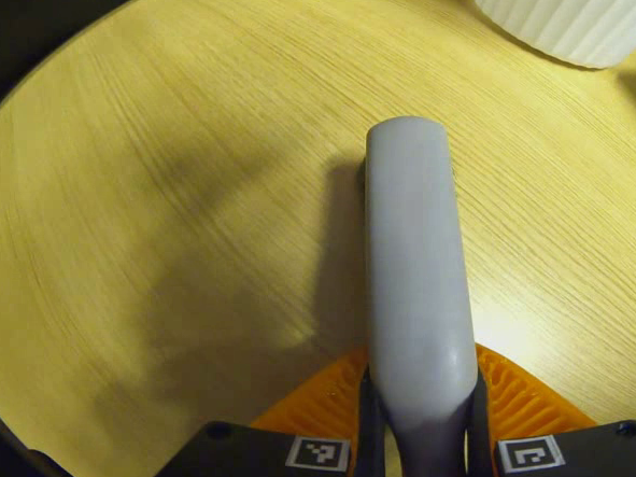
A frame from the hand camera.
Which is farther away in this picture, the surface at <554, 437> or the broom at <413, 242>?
The broom at <413, 242> is further away.
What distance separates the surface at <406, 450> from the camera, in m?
Depth: 0.095 m.
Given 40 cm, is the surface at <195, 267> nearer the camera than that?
yes
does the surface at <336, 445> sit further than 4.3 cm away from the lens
yes
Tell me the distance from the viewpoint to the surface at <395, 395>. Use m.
It's 0.099 m away.
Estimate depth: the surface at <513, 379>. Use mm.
About 95 mm from the camera.
